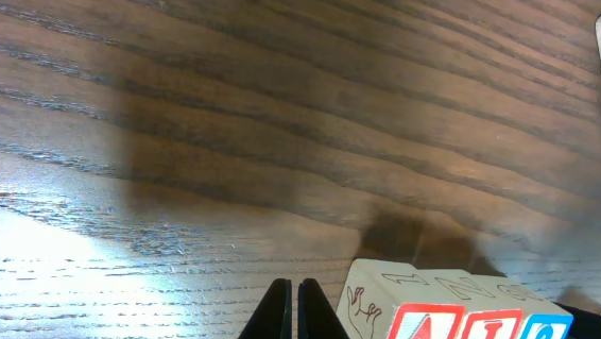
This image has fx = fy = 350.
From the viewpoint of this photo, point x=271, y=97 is 108 mm away.
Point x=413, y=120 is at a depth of 129 mm.
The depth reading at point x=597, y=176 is 177 mm.
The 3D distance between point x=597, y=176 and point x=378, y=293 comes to 144 mm.
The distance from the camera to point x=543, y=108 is 152 mm.
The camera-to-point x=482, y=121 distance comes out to 141 mm.
